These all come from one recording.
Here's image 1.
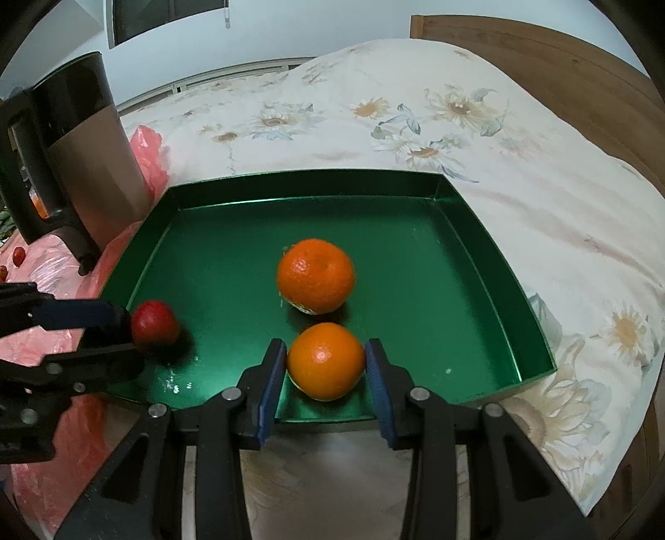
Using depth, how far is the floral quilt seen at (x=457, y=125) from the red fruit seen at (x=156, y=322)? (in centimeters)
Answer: 51.5 centimetres
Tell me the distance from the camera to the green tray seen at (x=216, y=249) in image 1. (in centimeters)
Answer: 20.5 centimetres
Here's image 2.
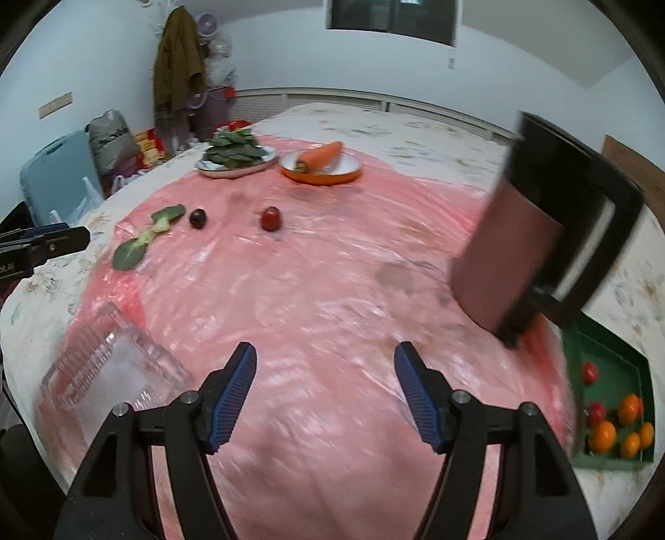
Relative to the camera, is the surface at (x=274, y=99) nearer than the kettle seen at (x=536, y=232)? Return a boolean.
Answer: false
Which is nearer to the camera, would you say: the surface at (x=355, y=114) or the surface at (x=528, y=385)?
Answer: the surface at (x=528, y=385)
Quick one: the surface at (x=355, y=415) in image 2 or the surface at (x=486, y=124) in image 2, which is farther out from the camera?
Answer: the surface at (x=486, y=124) in image 2
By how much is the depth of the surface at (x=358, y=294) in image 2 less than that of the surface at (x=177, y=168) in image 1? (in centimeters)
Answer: 5.1 centimetres
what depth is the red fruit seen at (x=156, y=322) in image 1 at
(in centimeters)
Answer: 13.0 centimetres
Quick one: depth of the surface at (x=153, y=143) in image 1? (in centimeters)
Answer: 29.7 centimetres
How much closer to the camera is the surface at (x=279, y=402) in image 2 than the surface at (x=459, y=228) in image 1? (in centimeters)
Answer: 3.8 centimetres
